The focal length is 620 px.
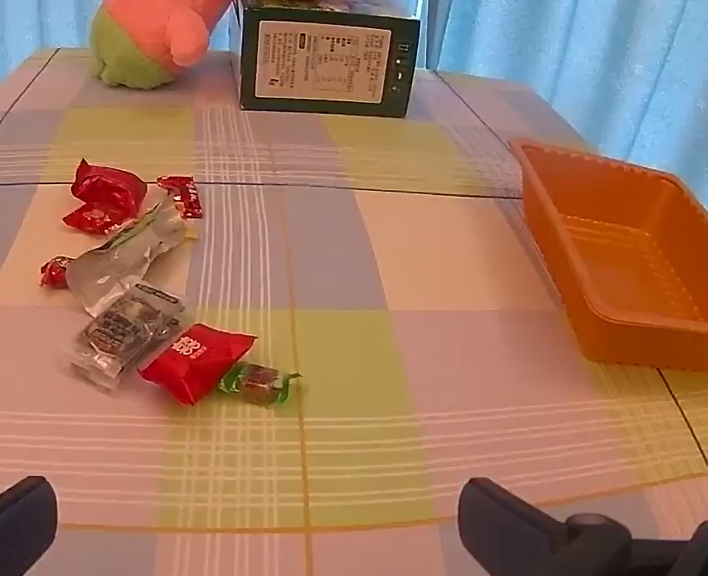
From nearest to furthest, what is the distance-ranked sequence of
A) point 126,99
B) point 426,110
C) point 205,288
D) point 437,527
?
point 437,527 → point 205,288 → point 126,99 → point 426,110

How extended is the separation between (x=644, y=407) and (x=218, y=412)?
0.306 metres

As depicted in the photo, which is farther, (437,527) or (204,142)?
(204,142)

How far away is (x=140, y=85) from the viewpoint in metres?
0.711

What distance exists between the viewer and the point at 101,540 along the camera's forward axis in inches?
10.87

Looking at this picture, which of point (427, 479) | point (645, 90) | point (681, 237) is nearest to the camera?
point (427, 479)

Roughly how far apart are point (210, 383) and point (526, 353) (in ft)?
0.761

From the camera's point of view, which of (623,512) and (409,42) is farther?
(409,42)

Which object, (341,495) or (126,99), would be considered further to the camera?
(126,99)

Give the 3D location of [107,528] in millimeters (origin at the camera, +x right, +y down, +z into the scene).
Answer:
(-124, 123, 282)

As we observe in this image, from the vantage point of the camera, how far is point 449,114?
79.1 cm

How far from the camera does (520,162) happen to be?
0.557 m

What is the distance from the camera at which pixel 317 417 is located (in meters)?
0.367

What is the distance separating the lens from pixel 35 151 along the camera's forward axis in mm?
565

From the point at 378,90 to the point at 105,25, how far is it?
0.345 meters

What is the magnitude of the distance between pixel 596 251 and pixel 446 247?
165 millimetres

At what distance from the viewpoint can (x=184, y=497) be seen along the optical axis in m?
0.306

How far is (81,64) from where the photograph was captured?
77.6cm

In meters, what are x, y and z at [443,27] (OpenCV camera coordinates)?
(0.158, -0.429, 0.963)

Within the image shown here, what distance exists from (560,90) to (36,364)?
3.205 ft

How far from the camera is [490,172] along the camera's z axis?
0.673 metres

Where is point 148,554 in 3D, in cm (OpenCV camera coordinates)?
(-9.9, 13.2, 27.5)

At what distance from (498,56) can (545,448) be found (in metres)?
0.826
